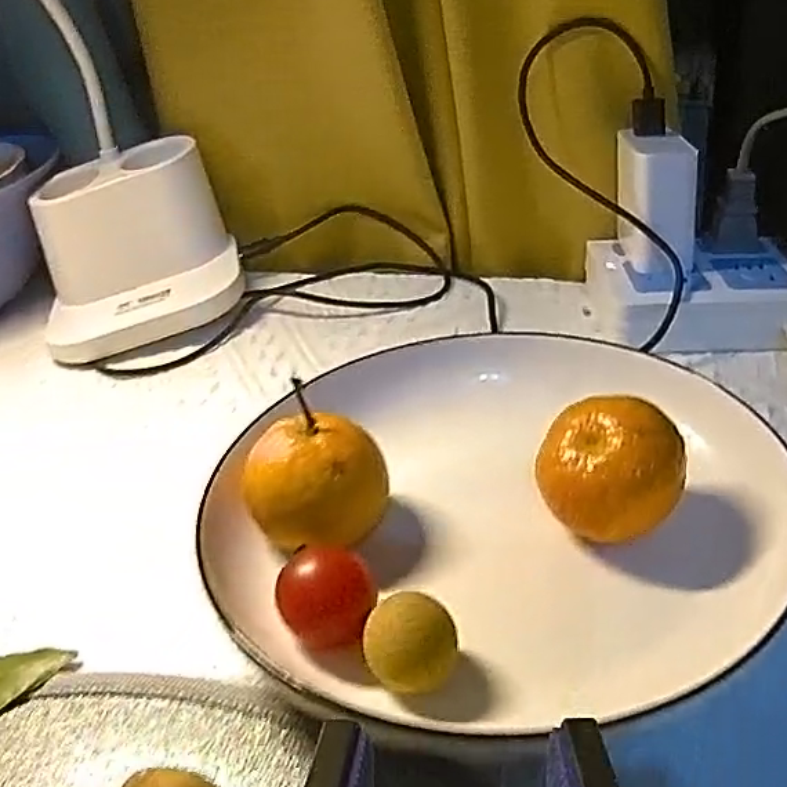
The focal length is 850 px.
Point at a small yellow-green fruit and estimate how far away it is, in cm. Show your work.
Location: (412, 641)
Opposite edges: (381, 687), (438, 602)
Span in pixels = sqrt((438 - 381)^2 + (687 - 602)^2) = 102 px
Real span: about 2.5 cm
Depth = focal length * real span / span in pixels = 850 * 2.5 / 102 = 20.8 cm
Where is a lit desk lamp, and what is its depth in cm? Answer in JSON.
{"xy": [140, 282], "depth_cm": 39.5}
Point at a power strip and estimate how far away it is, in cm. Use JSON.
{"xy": [704, 287], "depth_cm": 34.6}
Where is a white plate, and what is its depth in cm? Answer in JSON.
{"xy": [733, 461], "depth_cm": 26.4}
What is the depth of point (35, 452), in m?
0.320
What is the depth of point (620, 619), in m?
0.233
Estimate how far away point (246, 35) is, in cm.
34.8
